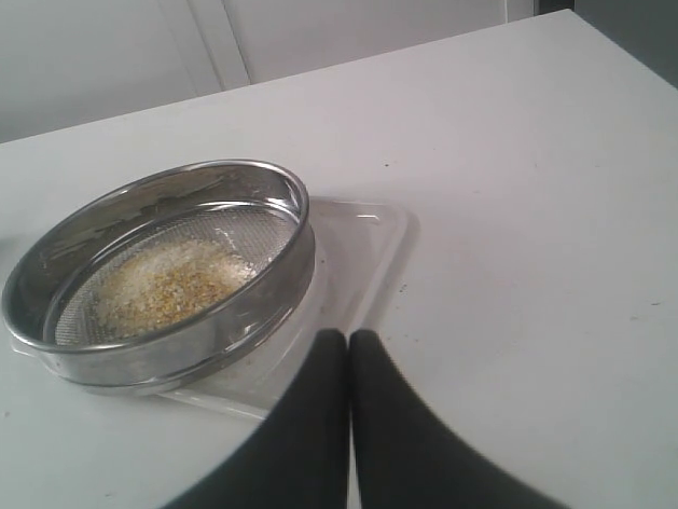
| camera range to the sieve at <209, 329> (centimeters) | 31.2 |
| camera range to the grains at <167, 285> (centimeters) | 37.8 |
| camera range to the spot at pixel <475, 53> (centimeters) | 63.1 |
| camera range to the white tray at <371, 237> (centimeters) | 41.2 |
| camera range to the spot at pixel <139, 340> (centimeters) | 30.1 |
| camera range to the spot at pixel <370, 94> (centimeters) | 60.6 |
